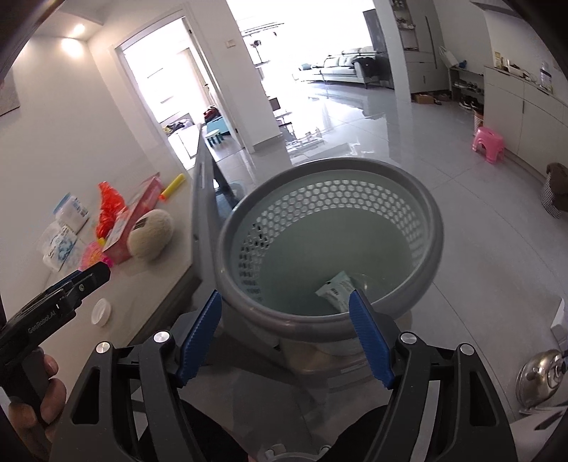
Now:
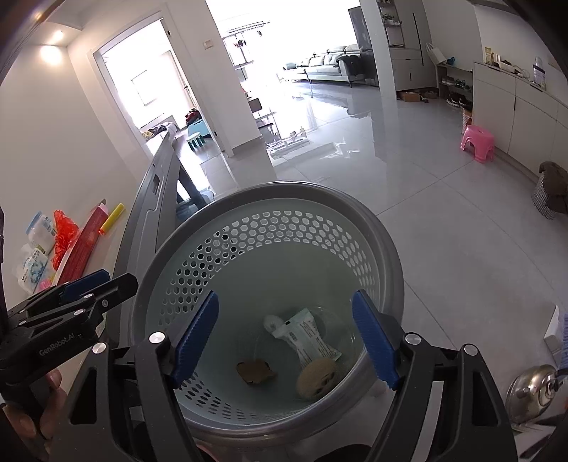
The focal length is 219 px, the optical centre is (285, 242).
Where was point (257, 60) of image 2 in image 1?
[273, 60]
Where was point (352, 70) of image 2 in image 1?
[367, 72]
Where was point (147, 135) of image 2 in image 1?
[165, 131]
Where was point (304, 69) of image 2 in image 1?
[320, 70]
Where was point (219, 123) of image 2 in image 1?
[240, 120]
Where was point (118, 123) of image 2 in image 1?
[140, 118]
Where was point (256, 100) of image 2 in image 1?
[275, 99]
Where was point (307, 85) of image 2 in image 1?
[323, 86]
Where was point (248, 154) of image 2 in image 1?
[269, 151]
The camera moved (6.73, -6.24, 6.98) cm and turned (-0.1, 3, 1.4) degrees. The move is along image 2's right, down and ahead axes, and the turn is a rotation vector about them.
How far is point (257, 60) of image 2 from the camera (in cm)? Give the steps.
Same point in image 1: (273, 60)
Lens distortion: too large to triangulate
Depth by eye ≈ 432.8 cm
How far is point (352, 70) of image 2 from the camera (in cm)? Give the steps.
Same point in image 1: (367, 72)
Lens distortion: too large to triangulate
Depth by eye ≈ 301.1 cm
